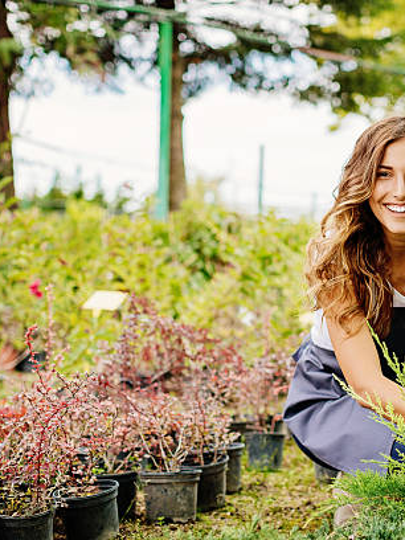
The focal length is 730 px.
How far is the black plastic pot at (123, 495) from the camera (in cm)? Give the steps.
Endpoints: (120, 472), (120, 520)
Actual size ≈ 16.0 cm
Size in the image = 520 − 472 = 48 px
Distance = focal length × actual size ÷ size in the image = 730 × 16.0 ÷ 48 = 243.3 cm
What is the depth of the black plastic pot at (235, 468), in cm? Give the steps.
Endpoints: (235, 442), (234, 493)
Actual size ≈ 19.5 cm
Size in the image = √((235 − 234)² + (493 − 442)²) = 51 px
Distance = focal length × actual size ÷ size in the image = 730 × 19.5 ÷ 51 = 279.1 cm
